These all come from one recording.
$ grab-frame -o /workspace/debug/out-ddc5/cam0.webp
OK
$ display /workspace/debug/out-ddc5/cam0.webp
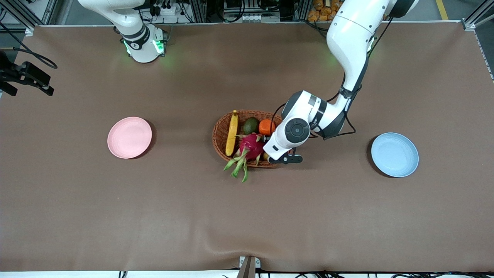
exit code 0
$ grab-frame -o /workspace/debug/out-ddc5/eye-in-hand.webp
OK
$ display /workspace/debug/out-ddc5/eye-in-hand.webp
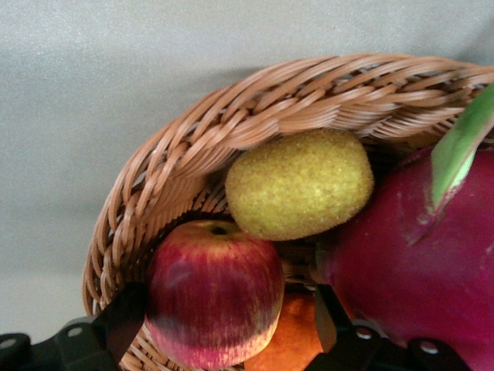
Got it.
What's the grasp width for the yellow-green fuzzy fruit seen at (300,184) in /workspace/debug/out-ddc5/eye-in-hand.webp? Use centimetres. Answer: about 4.2 centimetres
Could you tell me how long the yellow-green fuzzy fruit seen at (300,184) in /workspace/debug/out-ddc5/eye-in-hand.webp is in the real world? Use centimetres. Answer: about 6.1 centimetres
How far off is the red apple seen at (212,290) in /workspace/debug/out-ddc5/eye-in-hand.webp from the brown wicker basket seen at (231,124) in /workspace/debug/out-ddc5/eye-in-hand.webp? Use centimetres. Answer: about 6.8 centimetres
